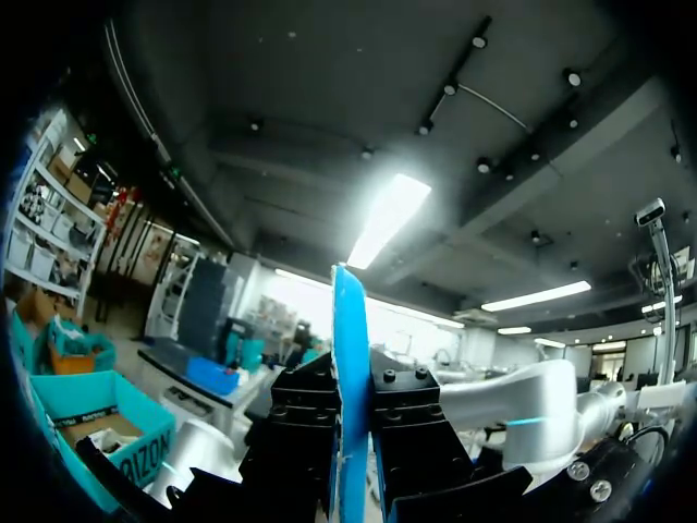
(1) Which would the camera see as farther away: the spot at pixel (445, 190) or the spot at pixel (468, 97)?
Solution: the spot at pixel (445, 190)
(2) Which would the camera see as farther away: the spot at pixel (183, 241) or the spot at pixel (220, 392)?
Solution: the spot at pixel (183, 241)
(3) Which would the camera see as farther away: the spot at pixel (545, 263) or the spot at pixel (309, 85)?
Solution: the spot at pixel (545, 263)
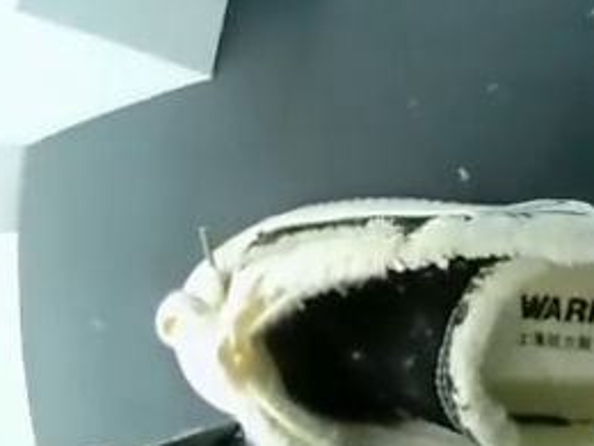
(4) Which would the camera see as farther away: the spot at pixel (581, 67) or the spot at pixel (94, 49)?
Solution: the spot at pixel (94, 49)
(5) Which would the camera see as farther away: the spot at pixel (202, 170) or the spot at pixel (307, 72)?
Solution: the spot at pixel (202, 170)
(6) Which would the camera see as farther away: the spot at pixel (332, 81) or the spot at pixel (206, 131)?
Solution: the spot at pixel (206, 131)
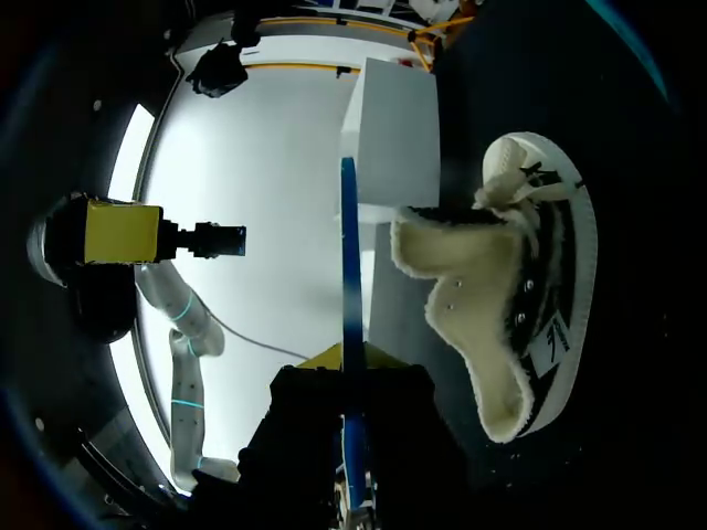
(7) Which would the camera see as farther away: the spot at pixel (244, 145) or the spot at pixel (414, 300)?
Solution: the spot at pixel (244, 145)
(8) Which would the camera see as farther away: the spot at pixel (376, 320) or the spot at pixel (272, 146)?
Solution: the spot at pixel (272, 146)
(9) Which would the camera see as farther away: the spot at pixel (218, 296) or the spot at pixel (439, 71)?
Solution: the spot at pixel (218, 296)
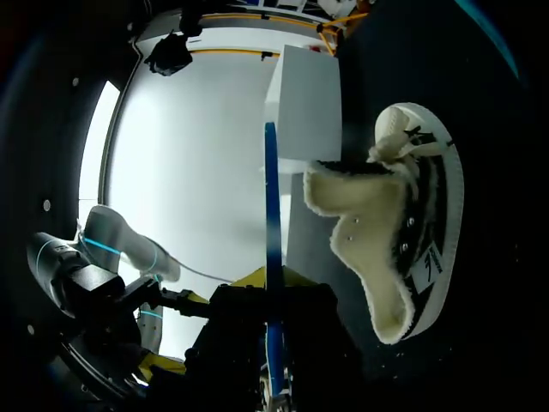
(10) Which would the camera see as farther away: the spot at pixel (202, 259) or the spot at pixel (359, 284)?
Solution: the spot at pixel (202, 259)
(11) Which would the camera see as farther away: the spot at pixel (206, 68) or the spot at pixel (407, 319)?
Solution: the spot at pixel (206, 68)
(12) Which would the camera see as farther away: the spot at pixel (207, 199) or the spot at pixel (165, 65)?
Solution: the spot at pixel (207, 199)
